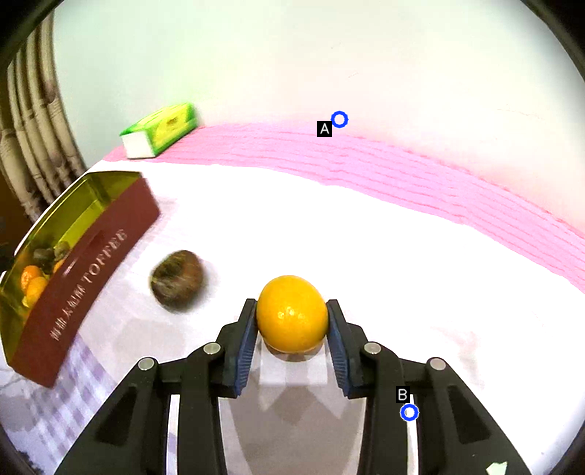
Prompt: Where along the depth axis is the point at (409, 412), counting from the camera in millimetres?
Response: About 87 millimetres

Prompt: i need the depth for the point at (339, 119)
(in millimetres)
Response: About 294 millimetres

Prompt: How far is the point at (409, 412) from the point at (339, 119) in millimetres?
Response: About 353 millimetres

